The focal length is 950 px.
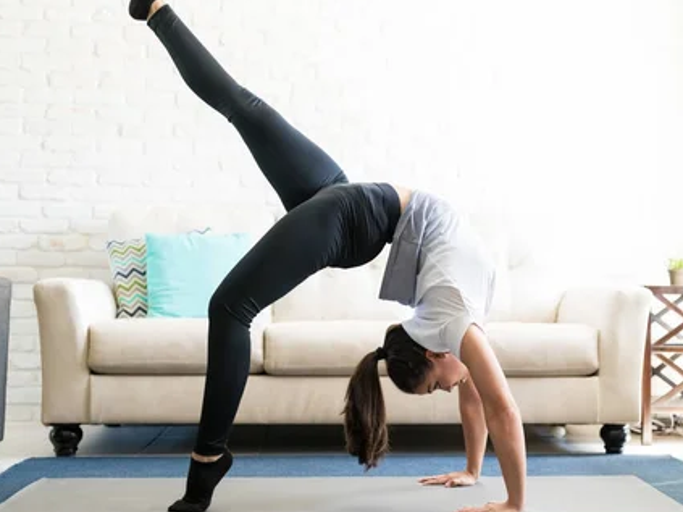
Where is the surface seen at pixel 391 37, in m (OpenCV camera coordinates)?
(0.25, -1.07, 4.66)

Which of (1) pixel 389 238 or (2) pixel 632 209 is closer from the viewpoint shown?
(1) pixel 389 238

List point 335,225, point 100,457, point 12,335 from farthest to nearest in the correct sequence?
point 12,335
point 100,457
point 335,225

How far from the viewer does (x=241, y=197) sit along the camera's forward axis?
180 inches

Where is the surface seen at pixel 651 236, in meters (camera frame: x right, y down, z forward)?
(1.53, -0.10, 4.65)

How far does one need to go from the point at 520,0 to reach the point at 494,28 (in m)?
0.19

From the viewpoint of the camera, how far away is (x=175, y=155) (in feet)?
15.1

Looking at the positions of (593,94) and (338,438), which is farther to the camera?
(593,94)

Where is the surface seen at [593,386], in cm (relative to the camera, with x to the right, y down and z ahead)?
(93, 49, 351)

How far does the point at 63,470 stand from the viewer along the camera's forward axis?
324cm

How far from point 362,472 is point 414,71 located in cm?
224

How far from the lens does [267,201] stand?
4.58 meters

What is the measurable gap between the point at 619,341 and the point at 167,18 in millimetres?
1975

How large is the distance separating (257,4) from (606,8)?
1741 millimetres

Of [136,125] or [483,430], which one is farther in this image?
[136,125]

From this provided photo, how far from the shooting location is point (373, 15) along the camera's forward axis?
4.66 m

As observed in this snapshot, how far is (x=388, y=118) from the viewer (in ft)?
15.2

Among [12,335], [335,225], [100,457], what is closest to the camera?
[335,225]

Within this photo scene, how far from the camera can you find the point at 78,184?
4.57 meters

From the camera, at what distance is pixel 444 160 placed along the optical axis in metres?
4.63

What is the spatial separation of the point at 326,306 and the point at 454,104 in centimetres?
123

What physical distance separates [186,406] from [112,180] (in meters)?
1.48

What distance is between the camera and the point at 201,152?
4.59 metres
